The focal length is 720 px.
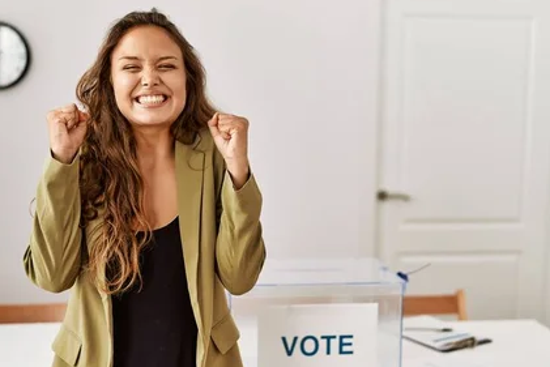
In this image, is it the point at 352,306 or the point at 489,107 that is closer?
the point at 352,306

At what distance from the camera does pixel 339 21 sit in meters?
3.19

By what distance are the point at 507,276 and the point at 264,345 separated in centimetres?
234

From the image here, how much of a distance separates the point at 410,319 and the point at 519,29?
71.8 inches

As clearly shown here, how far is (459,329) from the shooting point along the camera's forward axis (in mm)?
2074

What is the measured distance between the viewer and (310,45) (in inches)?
125

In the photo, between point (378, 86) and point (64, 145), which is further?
point (378, 86)

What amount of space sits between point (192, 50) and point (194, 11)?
1.94m

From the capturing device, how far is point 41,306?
2.28 m

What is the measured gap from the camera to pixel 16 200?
3061mm

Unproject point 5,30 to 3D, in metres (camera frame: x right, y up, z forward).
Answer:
(-1.10, 0.62, 2.97)

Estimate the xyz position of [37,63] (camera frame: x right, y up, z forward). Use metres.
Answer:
(-0.99, 0.50, 3.02)

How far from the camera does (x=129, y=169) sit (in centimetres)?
119

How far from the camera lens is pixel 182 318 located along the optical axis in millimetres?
1183

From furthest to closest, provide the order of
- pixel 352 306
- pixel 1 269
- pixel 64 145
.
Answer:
pixel 1 269 > pixel 352 306 > pixel 64 145

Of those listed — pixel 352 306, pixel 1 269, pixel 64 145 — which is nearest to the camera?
pixel 64 145

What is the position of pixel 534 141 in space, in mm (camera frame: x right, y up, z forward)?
(1242, 199, 3441)

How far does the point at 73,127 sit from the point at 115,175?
4.1 inches

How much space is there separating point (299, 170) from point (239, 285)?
6.80 feet

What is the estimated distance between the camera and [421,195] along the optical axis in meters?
3.39

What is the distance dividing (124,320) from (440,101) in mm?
2475

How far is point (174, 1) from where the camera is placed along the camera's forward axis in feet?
10.1
